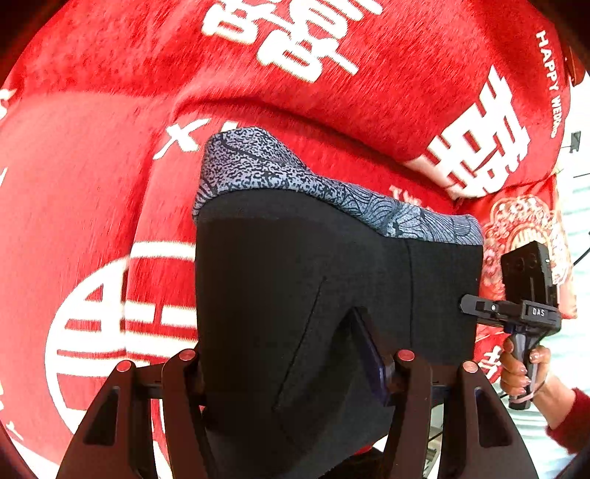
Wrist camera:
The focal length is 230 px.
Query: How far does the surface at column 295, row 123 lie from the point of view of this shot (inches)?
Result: Approx. 10.0 inches
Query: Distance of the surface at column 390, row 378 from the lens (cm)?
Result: Approx. 6.9 centimetres
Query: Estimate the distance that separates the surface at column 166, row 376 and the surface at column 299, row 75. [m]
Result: Approx. 0.254 metres
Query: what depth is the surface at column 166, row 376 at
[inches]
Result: Approx. 2.4 inches
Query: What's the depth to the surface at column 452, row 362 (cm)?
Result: Approx. 13.6 centimetres
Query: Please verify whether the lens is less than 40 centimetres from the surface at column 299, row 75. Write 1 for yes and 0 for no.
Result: 1
